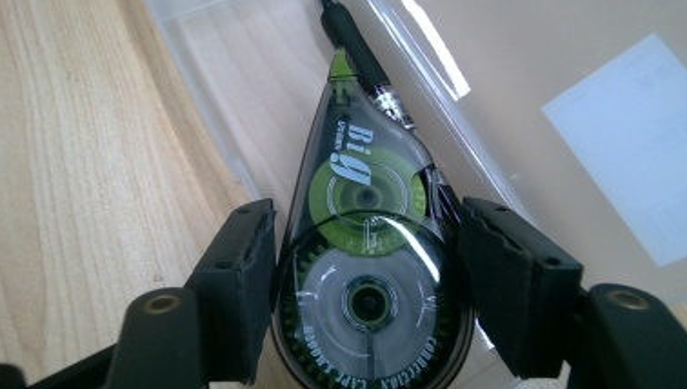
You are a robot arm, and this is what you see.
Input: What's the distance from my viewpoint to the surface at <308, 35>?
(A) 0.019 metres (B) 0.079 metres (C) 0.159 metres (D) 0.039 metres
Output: (C) 0.159 metres
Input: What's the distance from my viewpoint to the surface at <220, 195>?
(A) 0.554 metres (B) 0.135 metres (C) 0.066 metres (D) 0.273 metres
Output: (B) 0.135 metres
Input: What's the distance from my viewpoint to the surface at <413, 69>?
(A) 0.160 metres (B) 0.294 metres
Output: (A) 0.160 metres
